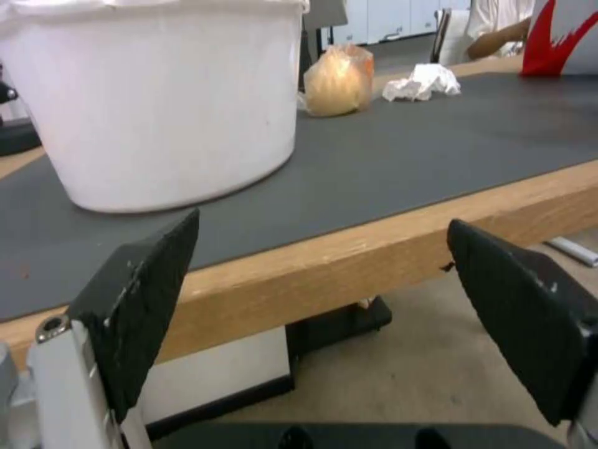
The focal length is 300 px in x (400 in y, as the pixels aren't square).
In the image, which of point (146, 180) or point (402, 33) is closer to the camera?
point (146, 180)

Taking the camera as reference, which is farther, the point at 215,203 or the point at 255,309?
the point at 215,203

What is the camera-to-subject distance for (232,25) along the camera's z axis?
171 millimetres

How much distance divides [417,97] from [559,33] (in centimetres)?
25.0

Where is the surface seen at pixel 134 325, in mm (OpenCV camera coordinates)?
(-45, 20, 82)

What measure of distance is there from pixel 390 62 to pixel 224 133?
331.1 centimetres

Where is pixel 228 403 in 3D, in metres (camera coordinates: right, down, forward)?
(-0.237, 0.455, 1.030)

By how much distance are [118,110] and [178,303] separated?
3.68 inches

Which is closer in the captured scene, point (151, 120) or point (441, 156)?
point (151, 120)

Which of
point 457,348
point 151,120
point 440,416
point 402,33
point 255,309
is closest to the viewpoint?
point 255,309

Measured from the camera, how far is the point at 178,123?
17.8 centimetres

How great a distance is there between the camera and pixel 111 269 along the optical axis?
0.09m

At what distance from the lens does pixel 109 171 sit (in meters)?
0.19

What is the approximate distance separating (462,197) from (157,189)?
18.9 centimetres

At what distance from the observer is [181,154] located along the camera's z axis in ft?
0.61

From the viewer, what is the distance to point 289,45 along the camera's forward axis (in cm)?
21.7

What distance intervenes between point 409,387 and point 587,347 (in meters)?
1.08

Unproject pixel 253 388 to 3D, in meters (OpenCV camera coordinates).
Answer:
(-0.153, 0.420, 1.039)

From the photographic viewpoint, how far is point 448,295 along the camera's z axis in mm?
1348

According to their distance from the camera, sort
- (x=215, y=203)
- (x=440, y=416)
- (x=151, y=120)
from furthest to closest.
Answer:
(x=440, y=416) > (x=215, y=203) > (x=151, y=120)

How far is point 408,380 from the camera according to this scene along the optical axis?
1.04 meters

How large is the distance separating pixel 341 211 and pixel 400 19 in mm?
3224

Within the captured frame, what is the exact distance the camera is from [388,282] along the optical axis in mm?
160
